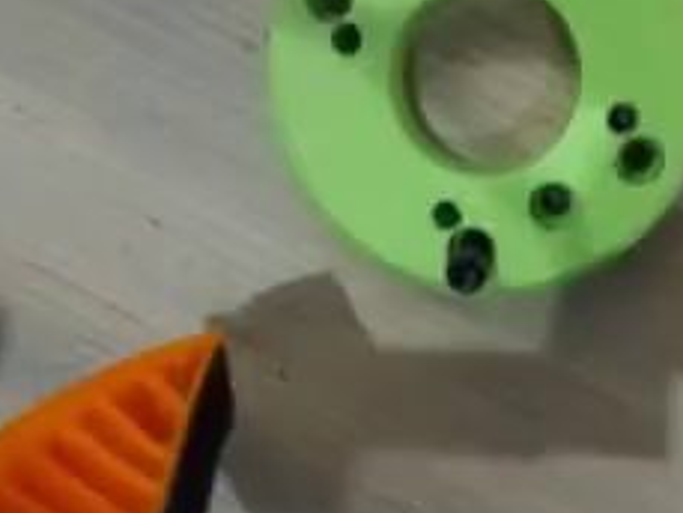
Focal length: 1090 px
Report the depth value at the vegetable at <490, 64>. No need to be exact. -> about 23 centimeters
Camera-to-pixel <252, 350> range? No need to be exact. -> about 26 centimeters
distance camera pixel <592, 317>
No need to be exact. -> about 24 centimeters
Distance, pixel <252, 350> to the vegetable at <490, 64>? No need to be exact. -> about 9 centimeters
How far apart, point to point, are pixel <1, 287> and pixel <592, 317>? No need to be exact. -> about 14 centimeters
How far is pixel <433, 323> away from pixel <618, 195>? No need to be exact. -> about 5 centimeters
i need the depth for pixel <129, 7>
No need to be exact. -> about 25 centimeters
